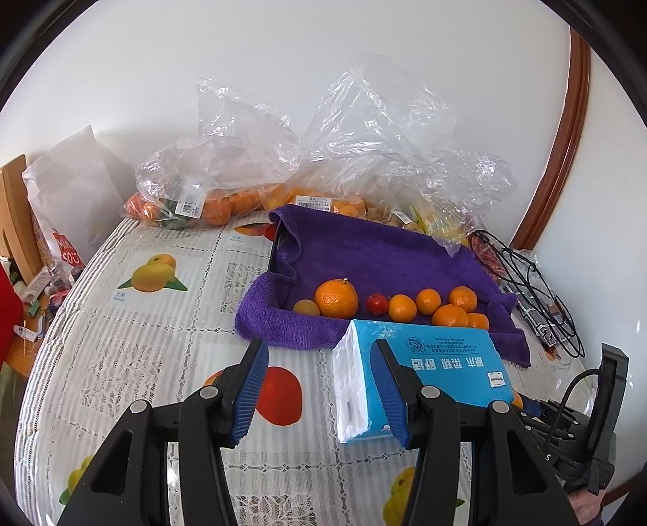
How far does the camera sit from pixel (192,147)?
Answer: 235 mm
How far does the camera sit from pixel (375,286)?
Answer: 308 mm
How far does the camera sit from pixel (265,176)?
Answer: 248 mm
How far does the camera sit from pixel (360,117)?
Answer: 209 mm
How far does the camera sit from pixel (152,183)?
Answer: 250 mm
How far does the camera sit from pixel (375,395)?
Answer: 141 mm
